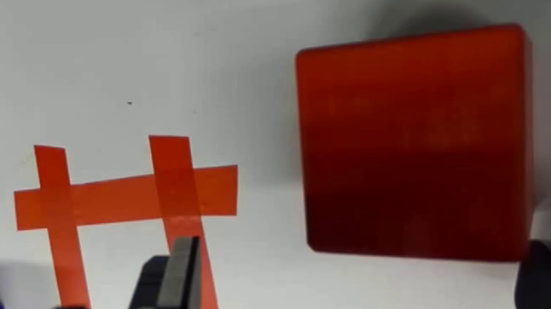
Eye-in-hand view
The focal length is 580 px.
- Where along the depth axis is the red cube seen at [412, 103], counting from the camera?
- 12.7 cm
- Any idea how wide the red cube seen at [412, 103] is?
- 4.9 cm
